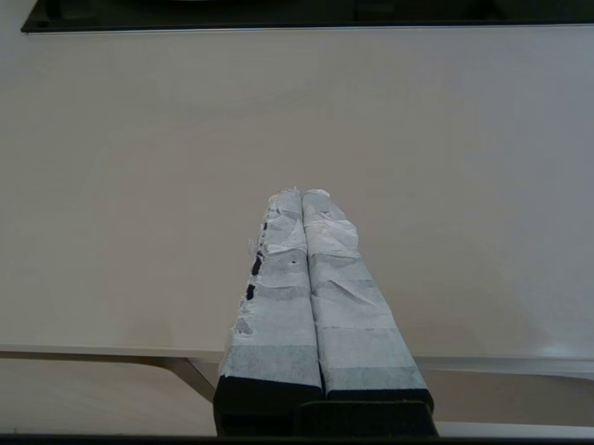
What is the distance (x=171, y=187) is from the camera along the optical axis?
0.888 feet

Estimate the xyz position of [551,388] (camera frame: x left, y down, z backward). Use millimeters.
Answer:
(-133, 87, -219)

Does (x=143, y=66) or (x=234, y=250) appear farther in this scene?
(x=143, y=66)

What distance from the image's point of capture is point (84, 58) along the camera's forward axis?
33.9cm

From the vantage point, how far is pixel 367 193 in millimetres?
273

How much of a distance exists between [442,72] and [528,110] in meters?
0.071

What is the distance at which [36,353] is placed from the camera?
207 mm

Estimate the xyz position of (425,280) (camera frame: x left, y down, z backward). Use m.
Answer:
(-0.074, 0.034, -0.240)

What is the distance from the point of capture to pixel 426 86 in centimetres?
32.8

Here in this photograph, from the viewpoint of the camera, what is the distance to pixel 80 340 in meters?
0.212

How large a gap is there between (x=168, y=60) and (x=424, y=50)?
21.9cm

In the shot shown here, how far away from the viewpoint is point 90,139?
0.291 metres

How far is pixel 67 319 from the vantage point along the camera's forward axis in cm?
21.8

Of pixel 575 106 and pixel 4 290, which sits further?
pixel 575 106

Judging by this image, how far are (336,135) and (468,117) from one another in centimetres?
10.1

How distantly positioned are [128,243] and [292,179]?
115mm

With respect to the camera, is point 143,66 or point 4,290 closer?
point 4,290

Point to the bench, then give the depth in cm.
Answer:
[57, 186], 26.8 cm
